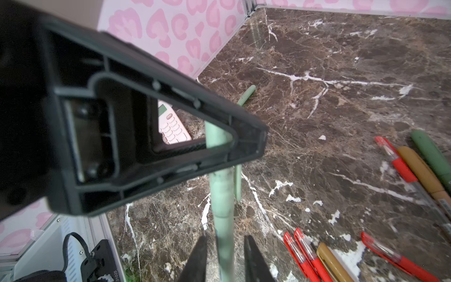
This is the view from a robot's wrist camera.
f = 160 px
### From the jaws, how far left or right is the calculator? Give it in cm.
Left by 13.7 cm.

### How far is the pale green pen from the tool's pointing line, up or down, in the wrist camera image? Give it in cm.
Up by 5.8 cm.

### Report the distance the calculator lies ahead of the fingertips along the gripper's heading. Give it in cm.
~30.4 cm.

